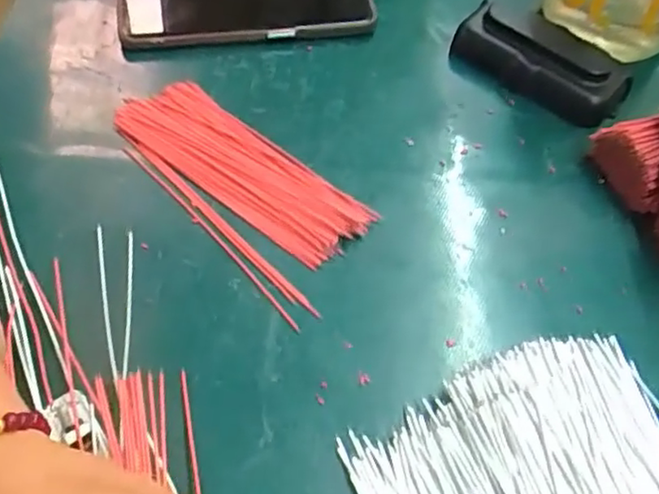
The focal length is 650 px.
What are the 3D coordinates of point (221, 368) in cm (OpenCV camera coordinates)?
(-4.9, 5.5, 29.1)

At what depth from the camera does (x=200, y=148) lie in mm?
353

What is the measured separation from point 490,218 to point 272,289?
0.125 m

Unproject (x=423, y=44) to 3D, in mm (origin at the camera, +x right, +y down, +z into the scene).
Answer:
(62, -133, 425)

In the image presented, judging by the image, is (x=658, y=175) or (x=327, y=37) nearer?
(x=658, y=175)

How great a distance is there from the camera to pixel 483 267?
0.340 m

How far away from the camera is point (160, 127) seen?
357mm

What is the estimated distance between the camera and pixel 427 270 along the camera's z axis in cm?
33.2

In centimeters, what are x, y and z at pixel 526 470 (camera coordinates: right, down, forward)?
(7.8, 8.8, 25.7)

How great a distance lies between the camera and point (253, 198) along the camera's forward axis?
339 mm

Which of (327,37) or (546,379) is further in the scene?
(327,37)

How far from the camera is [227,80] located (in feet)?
1.268

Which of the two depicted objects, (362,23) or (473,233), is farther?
(362,23)

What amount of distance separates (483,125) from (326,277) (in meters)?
0.139

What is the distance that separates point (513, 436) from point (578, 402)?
0.041m

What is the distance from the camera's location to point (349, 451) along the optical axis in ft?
0.911

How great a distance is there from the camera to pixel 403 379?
0.977 ft

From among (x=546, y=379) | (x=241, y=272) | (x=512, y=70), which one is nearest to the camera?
(x=546, y=379)

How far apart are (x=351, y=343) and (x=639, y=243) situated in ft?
0.549

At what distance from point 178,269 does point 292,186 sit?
7.4cm

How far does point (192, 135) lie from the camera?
35.7cm

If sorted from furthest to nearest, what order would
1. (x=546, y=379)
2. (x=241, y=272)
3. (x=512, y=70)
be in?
(x=512, y=70), (x=241, y=272), (x=546, y=379)

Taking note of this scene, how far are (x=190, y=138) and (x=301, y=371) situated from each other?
0.147 m
